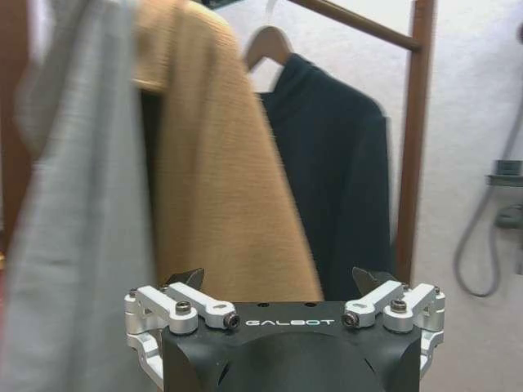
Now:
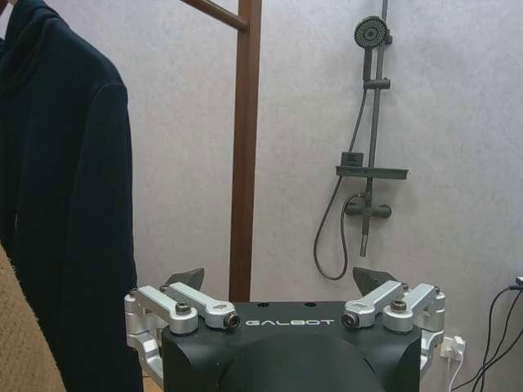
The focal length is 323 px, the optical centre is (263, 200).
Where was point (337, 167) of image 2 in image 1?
[490, 177]
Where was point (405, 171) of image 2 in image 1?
out of view
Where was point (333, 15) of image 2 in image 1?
[487, 13]
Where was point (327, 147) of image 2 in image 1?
[474, 155]
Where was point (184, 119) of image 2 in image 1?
hidden
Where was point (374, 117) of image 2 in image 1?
out of view
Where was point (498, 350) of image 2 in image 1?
out of view
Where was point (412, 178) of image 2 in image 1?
out of view
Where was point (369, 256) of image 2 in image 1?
out of view
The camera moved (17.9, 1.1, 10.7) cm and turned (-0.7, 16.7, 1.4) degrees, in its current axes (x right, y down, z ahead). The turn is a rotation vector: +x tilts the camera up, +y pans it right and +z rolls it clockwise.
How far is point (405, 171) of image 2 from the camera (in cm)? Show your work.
In image 1: out of view, so can't triangulate
Depth ≈ 127.0 cm
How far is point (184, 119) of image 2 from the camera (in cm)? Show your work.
In image 1: hidden, so can't triangulate
Depth ≈ 167.1 cm
